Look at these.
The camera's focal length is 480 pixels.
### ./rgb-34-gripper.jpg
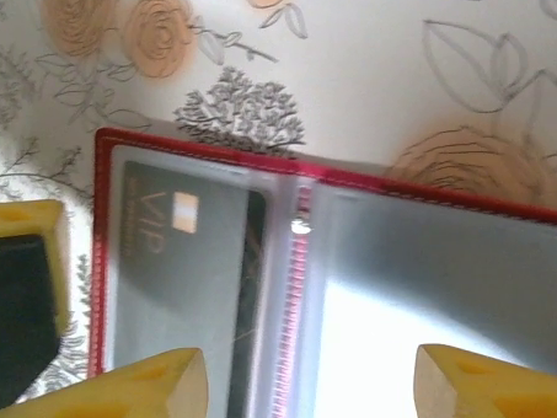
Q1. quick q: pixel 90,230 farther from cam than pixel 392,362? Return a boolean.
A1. True

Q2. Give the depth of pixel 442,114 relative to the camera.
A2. 10.8 cm.

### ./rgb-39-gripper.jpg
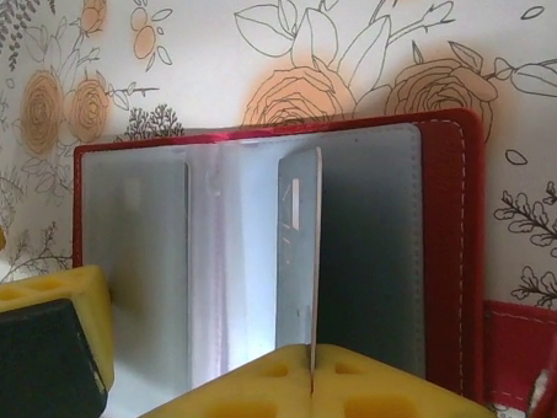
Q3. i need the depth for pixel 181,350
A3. 15.4 cm.

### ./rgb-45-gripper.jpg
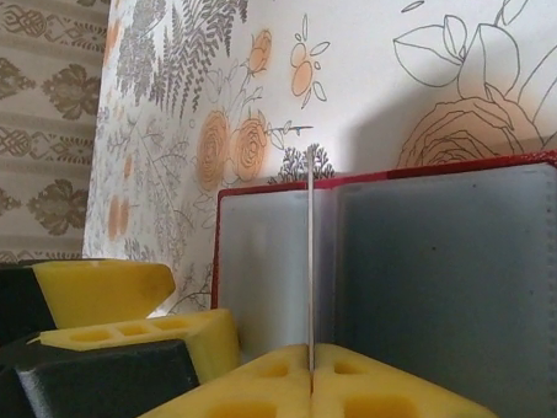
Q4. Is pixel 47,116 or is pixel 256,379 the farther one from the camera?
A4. Pixel 47,116.

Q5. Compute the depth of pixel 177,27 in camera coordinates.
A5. 29.8 cm.

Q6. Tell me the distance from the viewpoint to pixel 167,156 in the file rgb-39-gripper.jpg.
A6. 15.4 cm.

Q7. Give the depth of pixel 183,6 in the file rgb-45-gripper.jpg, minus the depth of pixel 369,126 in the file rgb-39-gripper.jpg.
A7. 17.4 cm.

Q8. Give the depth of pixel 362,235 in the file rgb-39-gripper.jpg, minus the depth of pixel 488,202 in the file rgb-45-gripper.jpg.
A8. 3.2 cm.

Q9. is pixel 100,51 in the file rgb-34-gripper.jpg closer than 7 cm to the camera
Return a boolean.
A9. False

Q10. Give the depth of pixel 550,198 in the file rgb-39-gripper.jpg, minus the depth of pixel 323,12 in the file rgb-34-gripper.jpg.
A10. -2.6 cm.

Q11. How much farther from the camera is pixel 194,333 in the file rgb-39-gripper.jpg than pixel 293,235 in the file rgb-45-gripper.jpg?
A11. 2.3 cm.

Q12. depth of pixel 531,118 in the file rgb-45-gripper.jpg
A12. 8.9 cm.

